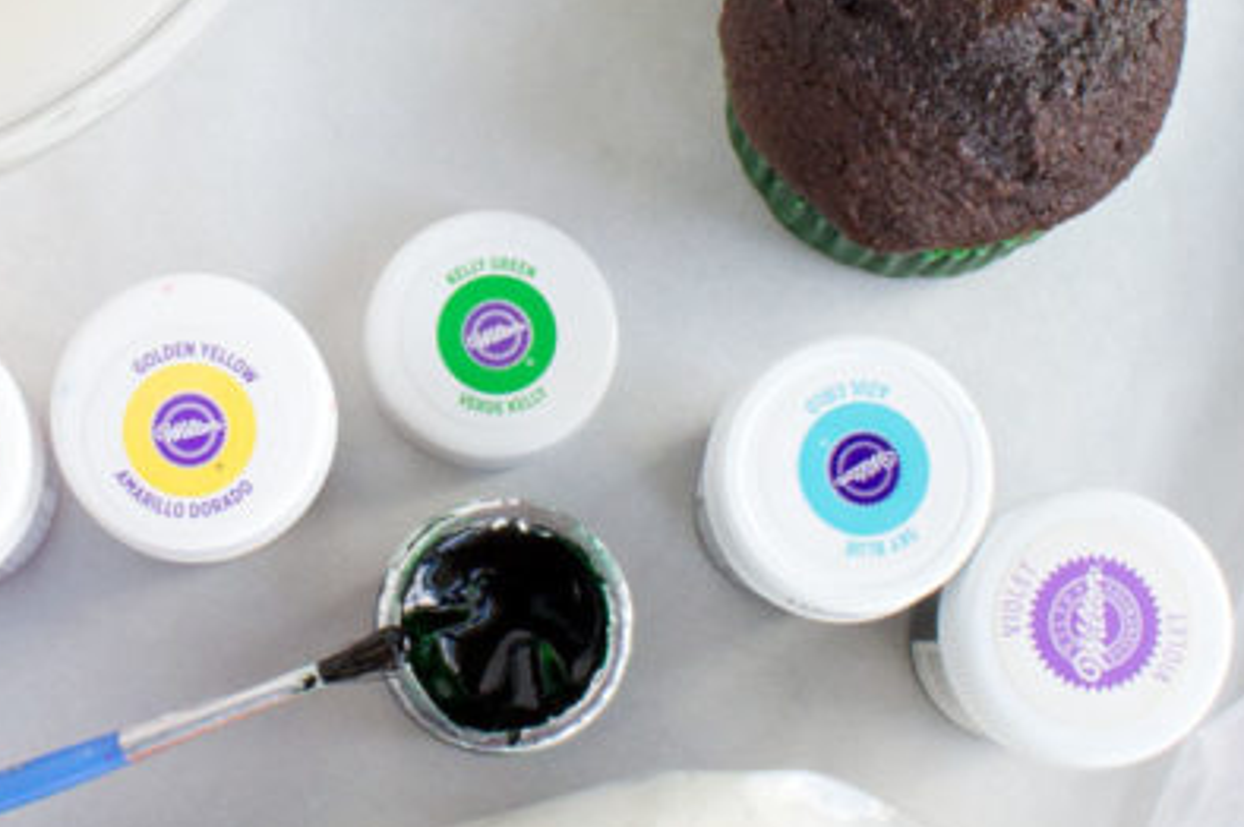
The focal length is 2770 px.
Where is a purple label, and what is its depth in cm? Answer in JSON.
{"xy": [1094, 623], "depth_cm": 38.5}
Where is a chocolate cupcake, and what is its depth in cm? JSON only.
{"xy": [948, 29], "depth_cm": 36.9}
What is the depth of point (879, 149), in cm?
37.7
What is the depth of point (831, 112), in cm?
37.8
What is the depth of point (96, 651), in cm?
41.2
